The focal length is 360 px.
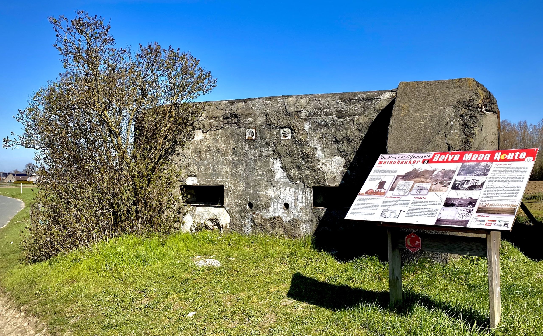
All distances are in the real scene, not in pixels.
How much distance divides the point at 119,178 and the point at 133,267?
1.64 meters

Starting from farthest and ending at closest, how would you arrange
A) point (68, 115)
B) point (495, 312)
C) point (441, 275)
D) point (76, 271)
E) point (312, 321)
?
point (68, 115)
point (76, 271)
point (441, 275)
point (312, 321)
point (495, 312)

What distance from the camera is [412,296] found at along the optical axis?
3.58 meters

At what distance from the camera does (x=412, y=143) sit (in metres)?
4.54

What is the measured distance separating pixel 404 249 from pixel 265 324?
2139mm

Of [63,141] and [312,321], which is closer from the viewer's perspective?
[312,321]

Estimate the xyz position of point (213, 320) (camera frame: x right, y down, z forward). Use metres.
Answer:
(-0.57, 1.51, 3.56)

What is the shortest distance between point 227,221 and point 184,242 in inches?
32.0

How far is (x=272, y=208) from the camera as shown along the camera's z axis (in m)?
6.03

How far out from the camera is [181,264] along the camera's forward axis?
513 centimetres

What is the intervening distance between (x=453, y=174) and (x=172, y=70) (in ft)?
17.1

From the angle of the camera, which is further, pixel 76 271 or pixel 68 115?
pixel 68 115

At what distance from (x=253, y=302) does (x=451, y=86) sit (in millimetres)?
3757

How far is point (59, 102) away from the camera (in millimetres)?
5961

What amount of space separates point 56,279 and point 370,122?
16.3ft

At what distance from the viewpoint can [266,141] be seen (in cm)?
614

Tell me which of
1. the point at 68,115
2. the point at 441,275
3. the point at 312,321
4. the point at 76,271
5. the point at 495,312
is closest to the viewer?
the point at 495,312

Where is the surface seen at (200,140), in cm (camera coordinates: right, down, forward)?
(-130, -50, 662)

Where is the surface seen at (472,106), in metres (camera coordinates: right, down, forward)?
(2.55, -0.78, 4.54)

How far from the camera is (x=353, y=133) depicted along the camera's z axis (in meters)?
5.55

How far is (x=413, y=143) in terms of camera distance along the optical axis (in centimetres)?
453

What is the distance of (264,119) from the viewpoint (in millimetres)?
6180

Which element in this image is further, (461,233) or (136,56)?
(136,56)
